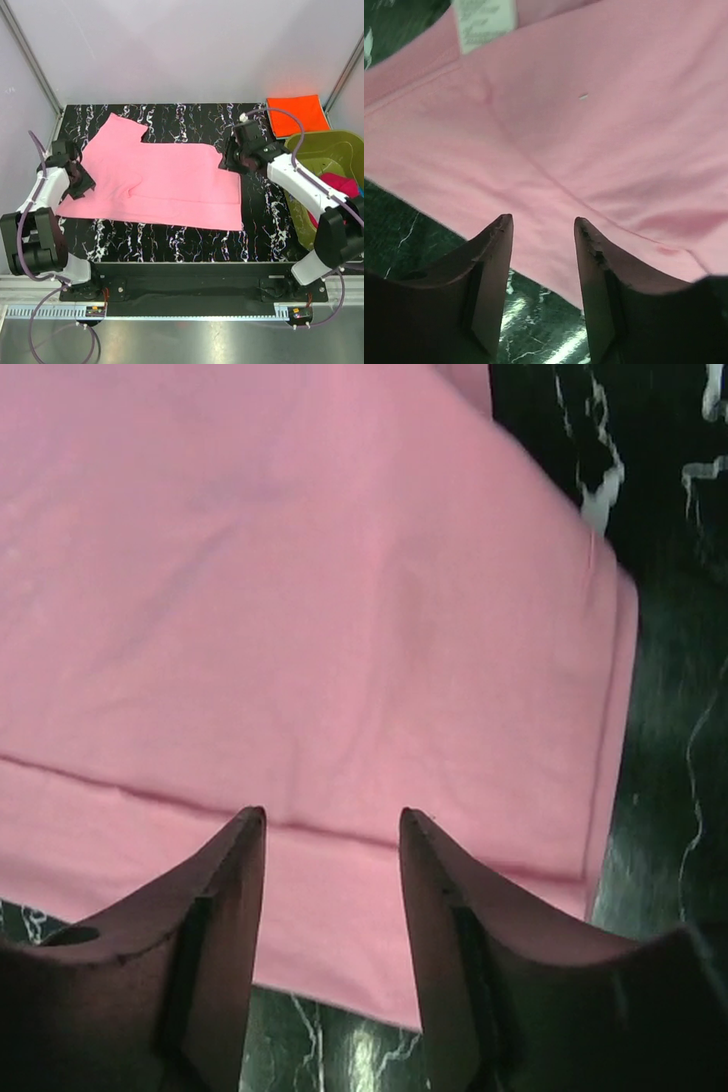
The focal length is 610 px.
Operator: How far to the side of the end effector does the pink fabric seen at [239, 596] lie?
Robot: Left by 46 mm
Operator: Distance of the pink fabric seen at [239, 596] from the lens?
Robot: Roughly 297 mm
